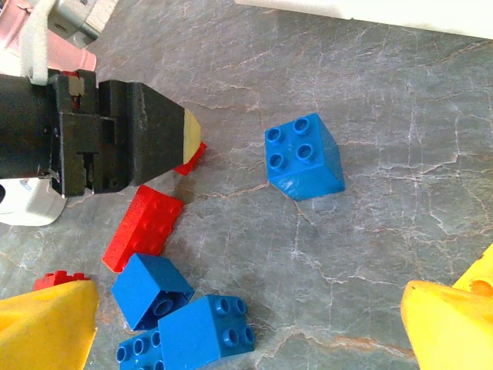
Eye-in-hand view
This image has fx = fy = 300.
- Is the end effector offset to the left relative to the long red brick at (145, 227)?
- No.
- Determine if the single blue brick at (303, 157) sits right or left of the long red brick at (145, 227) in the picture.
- Right.
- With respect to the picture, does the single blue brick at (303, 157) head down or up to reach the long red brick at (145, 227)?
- Down.
